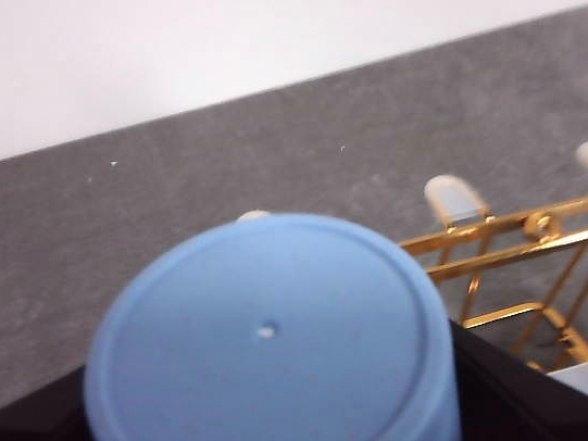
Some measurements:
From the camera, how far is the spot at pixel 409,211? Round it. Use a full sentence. The distance from the camera to the spot at pixel 409,211 is 42cm.
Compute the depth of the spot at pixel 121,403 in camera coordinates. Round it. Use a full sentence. The photo places the spot at pixel 121,403 at a depth of 8cm.
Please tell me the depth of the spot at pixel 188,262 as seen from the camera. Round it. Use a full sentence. The spot at pixel 188,262 has a depth from the camera of 10cm.
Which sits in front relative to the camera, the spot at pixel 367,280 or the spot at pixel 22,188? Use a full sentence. Of the spot at pixel 22,188 and the spot at pixel 367,280, the one nearer the lens is the spot at pixel 367,280.
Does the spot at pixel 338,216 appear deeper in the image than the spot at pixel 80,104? Nope.
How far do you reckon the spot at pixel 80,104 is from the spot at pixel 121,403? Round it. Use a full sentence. The spot at pixel 121,403 lies at a distance from the spot at pixel 80,104 of about 47cm.
